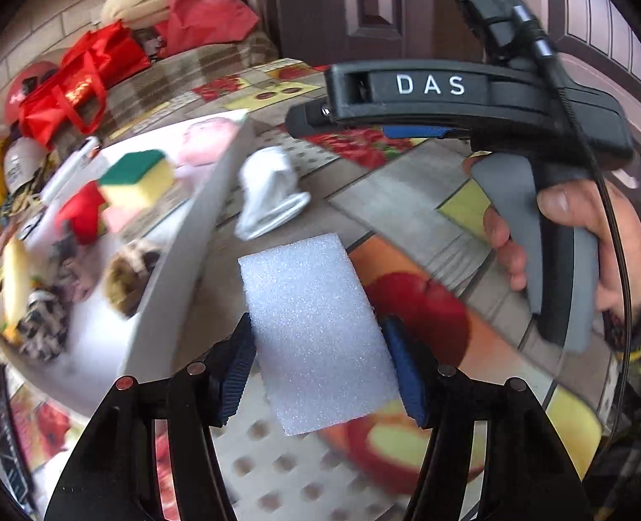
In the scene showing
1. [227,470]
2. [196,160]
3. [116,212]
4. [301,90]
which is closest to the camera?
[227,470]

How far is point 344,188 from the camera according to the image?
0.198 metres

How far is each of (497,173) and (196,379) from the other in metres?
0.146

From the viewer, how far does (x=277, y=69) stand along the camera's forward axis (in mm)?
479

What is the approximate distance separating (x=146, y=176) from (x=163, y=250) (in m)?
0.056

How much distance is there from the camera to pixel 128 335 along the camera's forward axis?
0.123m

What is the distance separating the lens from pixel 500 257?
0.376 feet

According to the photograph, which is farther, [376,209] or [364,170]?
[364,170]

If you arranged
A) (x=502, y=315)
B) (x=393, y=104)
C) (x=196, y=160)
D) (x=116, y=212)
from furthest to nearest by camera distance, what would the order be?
(x=196, y=160) → (x=116, y=212) → (x=502, y=315) → (x=393, y=104)

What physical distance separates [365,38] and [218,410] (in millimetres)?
904

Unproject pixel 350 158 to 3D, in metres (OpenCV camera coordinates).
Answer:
(0.028, -0.095, 0.226)

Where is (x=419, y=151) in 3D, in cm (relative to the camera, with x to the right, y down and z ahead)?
(10.0, -11.0, 23.0)

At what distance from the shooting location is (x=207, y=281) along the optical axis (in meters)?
0.150

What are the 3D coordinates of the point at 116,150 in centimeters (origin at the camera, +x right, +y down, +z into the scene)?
(-28.2, -15.2, 24.9)

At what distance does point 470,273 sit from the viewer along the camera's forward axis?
0.141 m

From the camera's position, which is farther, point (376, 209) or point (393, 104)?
point (376, 209)

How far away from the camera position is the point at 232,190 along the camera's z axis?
8.17 inches

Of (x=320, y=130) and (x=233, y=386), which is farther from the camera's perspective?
(x=320, y=130)

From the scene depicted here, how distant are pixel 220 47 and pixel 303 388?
79.7 cm

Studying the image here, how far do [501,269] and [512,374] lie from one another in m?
0.071

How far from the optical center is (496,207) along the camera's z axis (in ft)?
0.338

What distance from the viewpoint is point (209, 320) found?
0.134m
